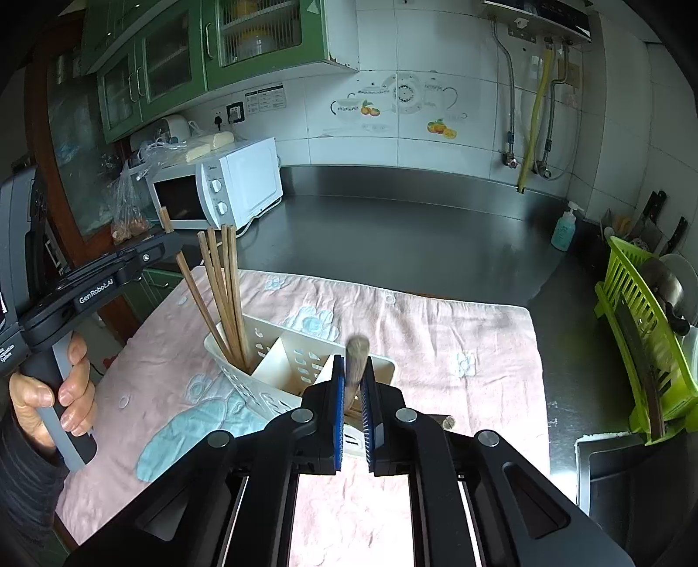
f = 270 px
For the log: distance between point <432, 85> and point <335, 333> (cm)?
81.5 cm

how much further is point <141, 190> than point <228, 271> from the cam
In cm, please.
61.0 cm

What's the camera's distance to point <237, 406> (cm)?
34.8 cm

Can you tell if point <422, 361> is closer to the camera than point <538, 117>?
yes

